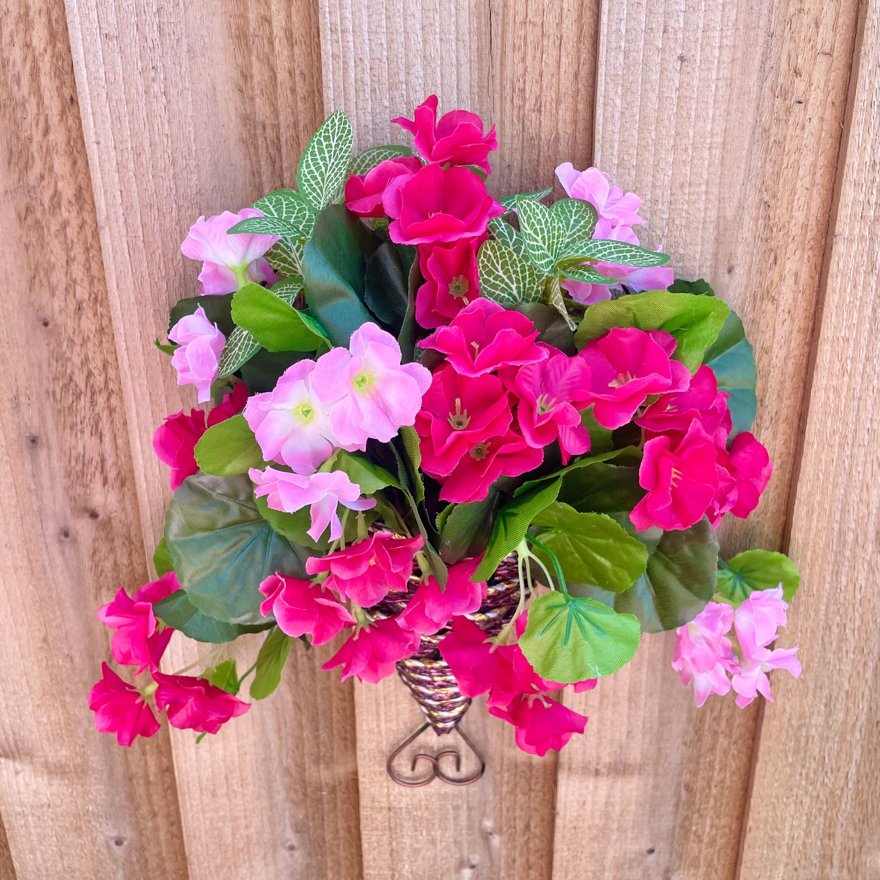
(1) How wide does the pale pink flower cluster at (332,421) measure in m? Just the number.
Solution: 0.084
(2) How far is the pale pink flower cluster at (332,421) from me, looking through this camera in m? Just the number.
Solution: 0.442
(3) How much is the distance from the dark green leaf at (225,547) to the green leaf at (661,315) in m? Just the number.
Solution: 0.238
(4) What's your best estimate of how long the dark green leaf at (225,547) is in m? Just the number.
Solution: 0.080
